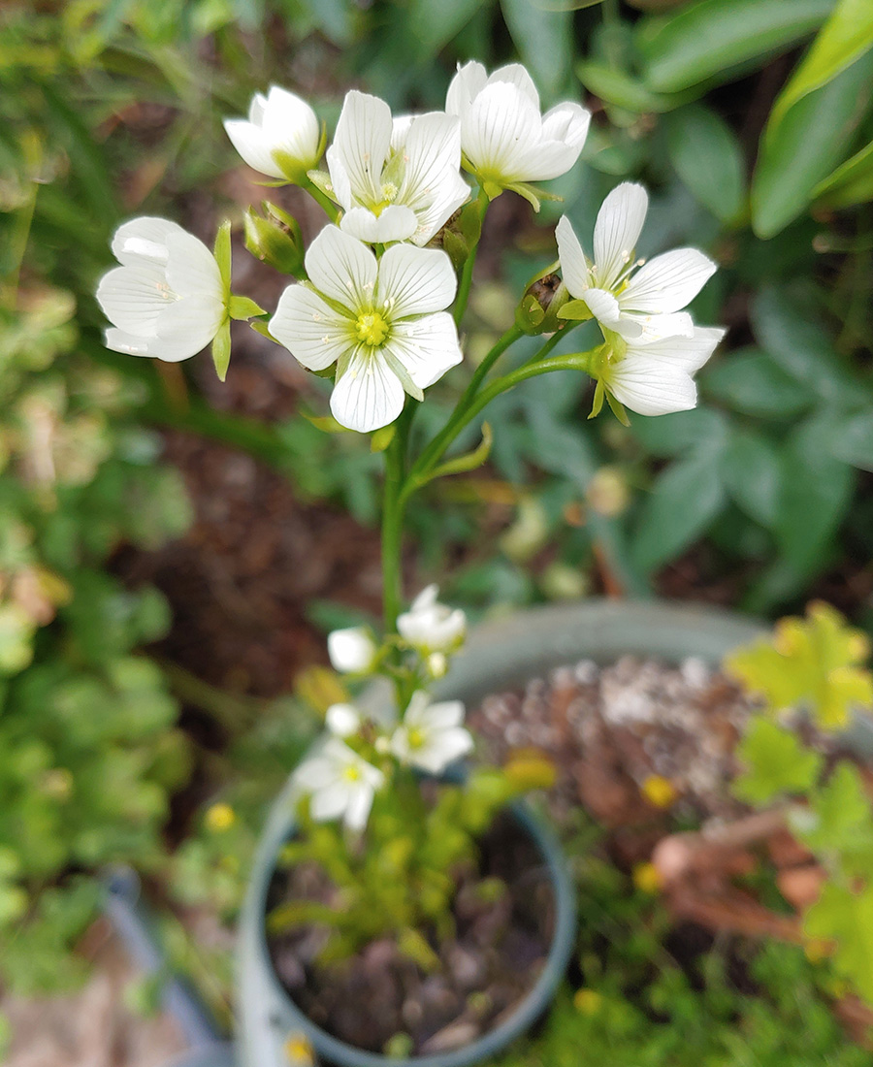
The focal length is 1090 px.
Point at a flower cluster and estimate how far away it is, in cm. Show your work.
Location: (404, 254)
Edge pixels: (114, 245), (712, 263)
Span in pixels = sqrt((712 - 114)**2 + (263 - 245)**2) = 598 px
True span ~ 6.7 cm
Distance from the camera = focal length * true span / span in pixels = 1090 * 6.7 / 598 = 12.2 cm
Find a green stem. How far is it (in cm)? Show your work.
Location: (483, 403)
Edge pixels: (401, 494), (598, 347)
Span in pixels = sqrt((598 - 401)**2 + (494 - 347)**2) = 246 px
True span ~ 2.9 cm
Distance from the camera = focal length * true span / span in pixels = 1090 * 2.9 / 246 = 12.8 cm
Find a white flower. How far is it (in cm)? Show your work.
Location: (371, 324)
Edge pixels: (334, 226), (401, 409)
Span in pixels = sqrt((401 - 334)**2 + (409 - 226)**2) = 195 px
True span ~ 2.2 cm
Distance from the camera = focal length * true span / span in pixels = 1090 * 2.2 / 195 = 12.3 cm
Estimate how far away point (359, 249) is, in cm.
11.7
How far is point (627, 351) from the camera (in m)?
0.124
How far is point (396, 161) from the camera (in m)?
0.124
